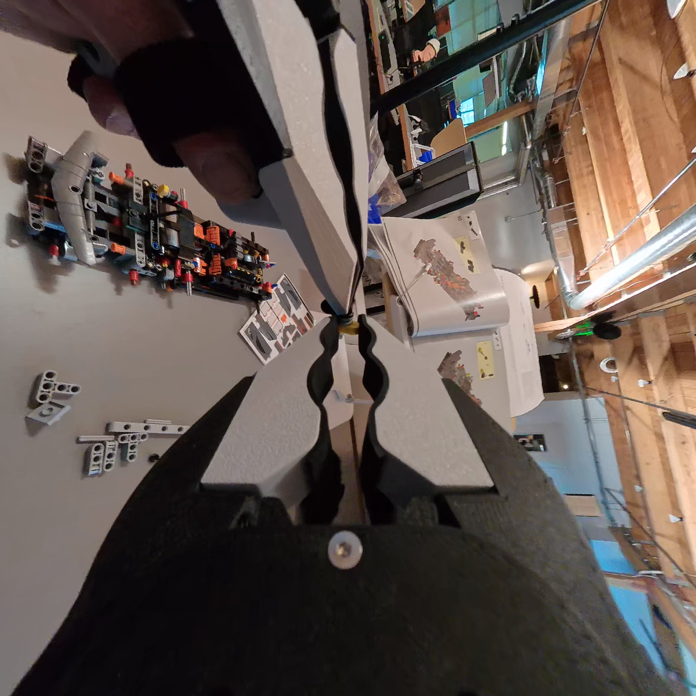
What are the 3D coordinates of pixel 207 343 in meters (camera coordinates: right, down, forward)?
(-0.164, -0.006, 0.342)

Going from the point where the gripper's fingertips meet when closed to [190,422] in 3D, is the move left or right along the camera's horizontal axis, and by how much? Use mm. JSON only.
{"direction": "left", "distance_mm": 167}

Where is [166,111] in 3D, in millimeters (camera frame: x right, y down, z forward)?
(-56, -72, 89)

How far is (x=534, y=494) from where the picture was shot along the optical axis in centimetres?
6.2

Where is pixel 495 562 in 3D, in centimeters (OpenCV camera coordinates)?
(2.4, 3.5, 4.8)

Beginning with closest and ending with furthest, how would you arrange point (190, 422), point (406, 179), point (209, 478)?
point (209, 478) → point (190, 422) → point (406, 179)

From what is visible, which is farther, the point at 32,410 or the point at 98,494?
the point at 98,494

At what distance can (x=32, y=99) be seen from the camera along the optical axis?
0.757ft

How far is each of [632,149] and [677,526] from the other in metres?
5.848

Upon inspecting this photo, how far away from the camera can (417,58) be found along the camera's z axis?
4.510m

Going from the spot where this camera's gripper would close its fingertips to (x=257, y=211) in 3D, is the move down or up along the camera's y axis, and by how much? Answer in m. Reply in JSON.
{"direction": "up", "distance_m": 0.040}

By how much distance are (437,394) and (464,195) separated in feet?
2.717

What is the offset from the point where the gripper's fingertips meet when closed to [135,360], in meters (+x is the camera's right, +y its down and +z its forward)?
(-0.197, 0.026, 0.117)

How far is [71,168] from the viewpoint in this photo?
0.718 ft

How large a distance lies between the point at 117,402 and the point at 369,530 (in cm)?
28.6

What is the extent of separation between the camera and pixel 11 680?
0.180m

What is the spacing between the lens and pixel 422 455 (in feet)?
0.229

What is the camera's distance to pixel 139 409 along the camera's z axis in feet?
0.878

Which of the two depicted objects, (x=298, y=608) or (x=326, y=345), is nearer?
(x=298, y=608)

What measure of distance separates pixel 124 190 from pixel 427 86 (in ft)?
3.293

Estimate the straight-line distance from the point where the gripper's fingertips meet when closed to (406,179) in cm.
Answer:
87.5

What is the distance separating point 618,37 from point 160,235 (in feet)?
21.033

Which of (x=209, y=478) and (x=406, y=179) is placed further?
(x=406, y=179)

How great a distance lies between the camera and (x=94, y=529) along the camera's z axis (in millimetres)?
226

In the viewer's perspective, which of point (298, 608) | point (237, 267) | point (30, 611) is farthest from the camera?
point (237, 267)

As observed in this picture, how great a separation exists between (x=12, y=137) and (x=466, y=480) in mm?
366

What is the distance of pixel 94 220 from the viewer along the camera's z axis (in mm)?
240
